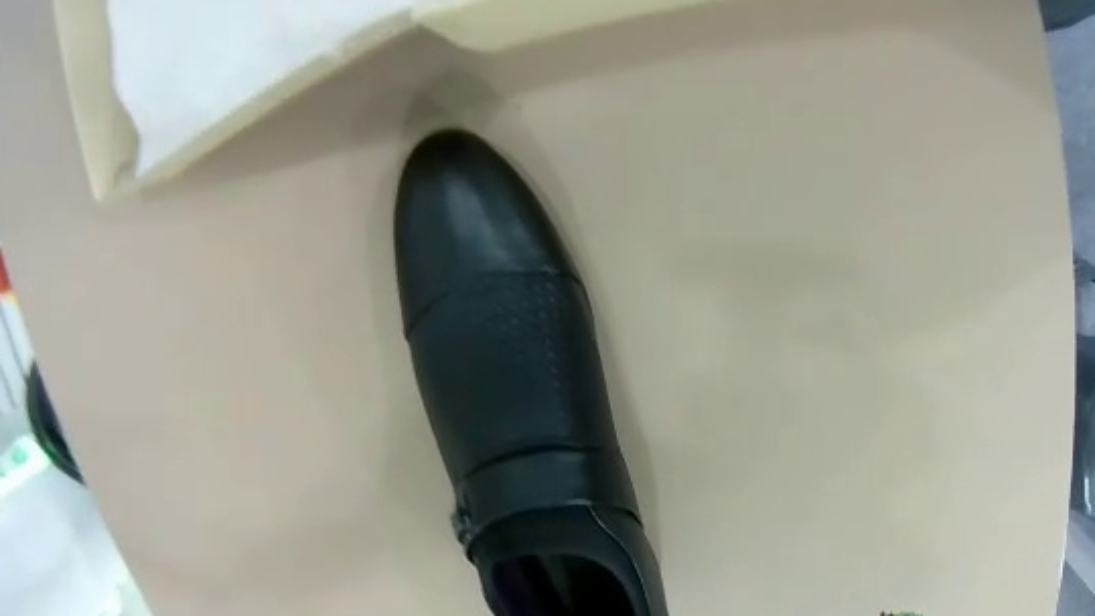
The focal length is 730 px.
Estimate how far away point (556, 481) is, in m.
0.27
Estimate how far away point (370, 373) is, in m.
0.35
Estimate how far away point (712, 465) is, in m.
0.37
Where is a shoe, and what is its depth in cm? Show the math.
Position in the image: (499, 327)
Edge pixels: (441, 453), (609, 409)
Span in the image = sqrt((609 - 441)**2 + (453 - 409)**2) = 174 px
Real span ~ 7.5 cm
Distance = focal length * real span / span in the image = 730 * 7.5 / 174 = 31.5 cm
